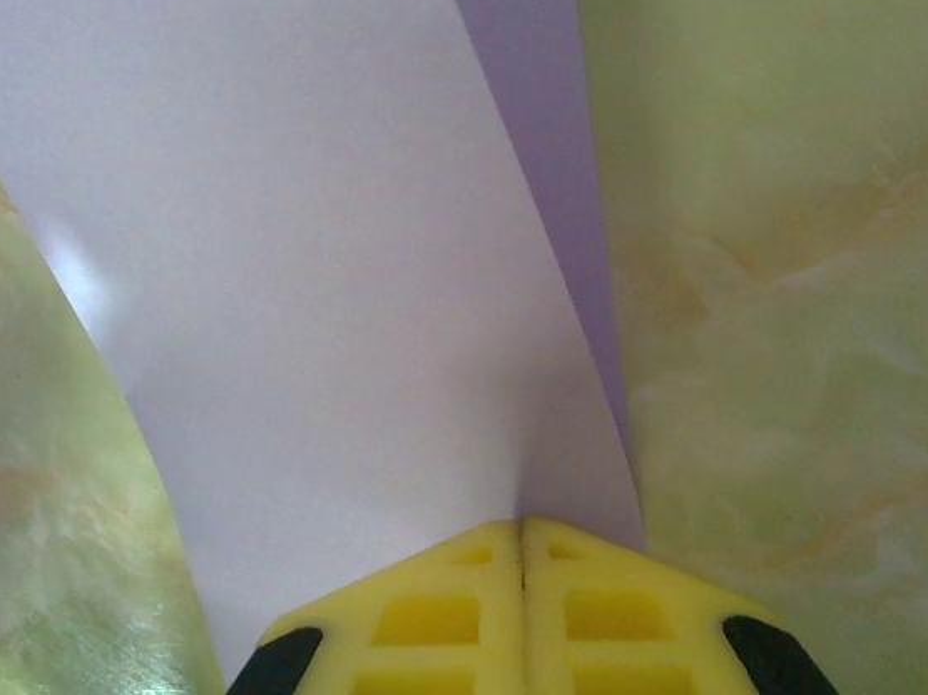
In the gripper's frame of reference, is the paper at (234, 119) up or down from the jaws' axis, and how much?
Up: 5.5 cm.
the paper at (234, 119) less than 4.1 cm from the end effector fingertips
No.
